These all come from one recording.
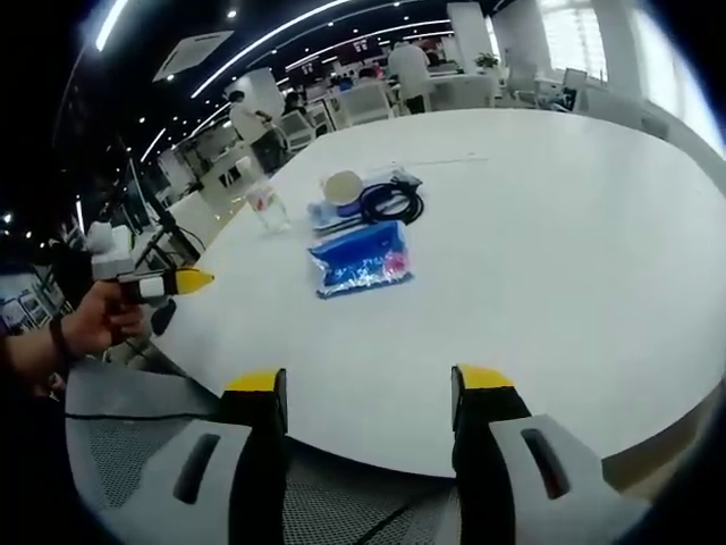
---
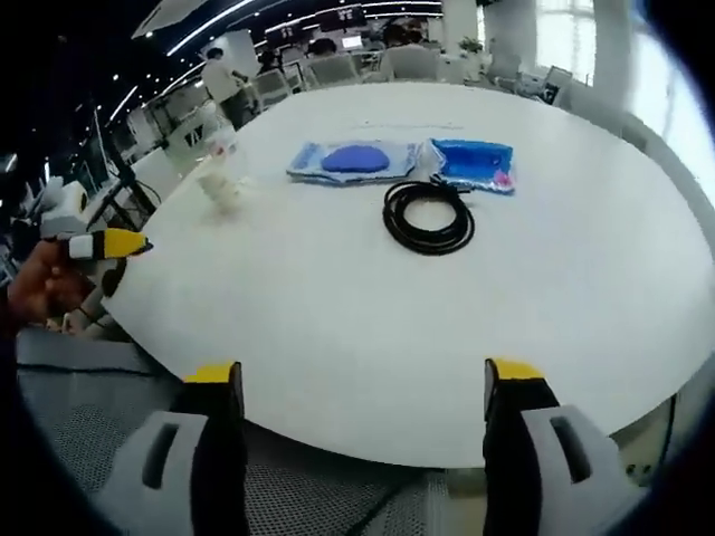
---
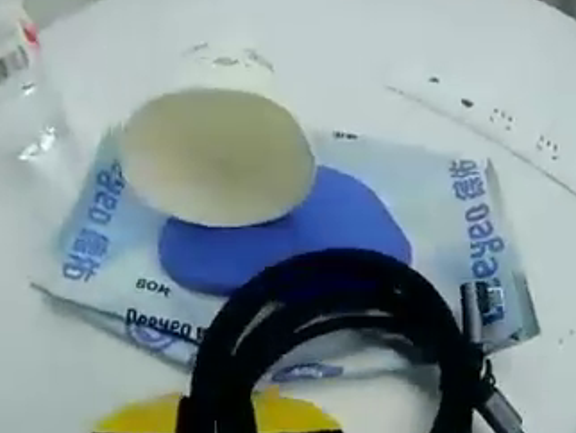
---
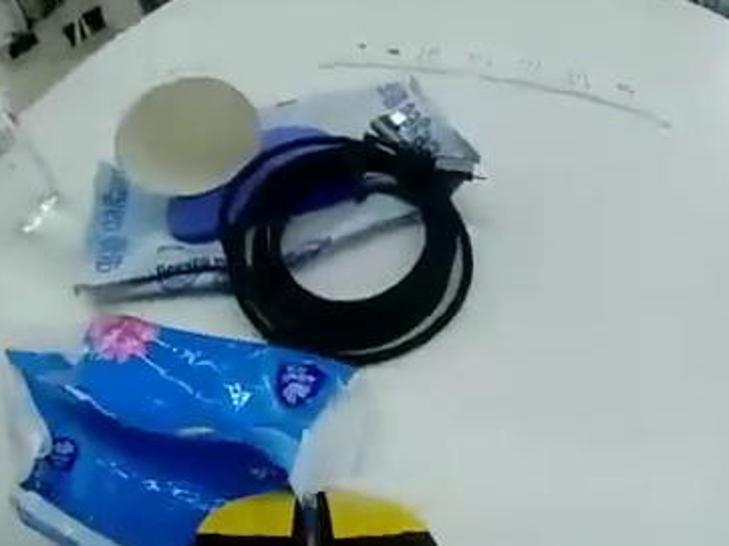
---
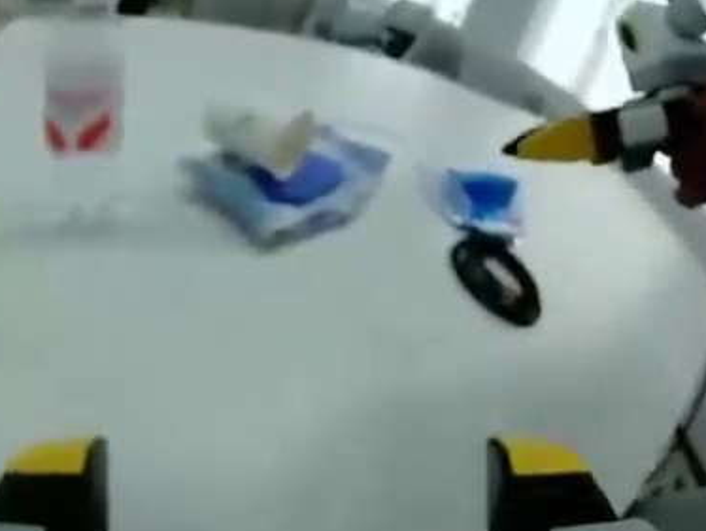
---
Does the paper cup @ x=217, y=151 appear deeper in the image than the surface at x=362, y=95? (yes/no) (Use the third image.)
No

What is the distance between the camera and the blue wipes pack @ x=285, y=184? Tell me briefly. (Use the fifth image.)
0.345 m from the camera.

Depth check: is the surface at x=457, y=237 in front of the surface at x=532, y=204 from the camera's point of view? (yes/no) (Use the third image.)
Yes

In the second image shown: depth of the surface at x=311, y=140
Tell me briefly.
0.466 m or so.

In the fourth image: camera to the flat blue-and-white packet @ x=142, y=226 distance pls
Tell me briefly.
Maybe 0.214 m.

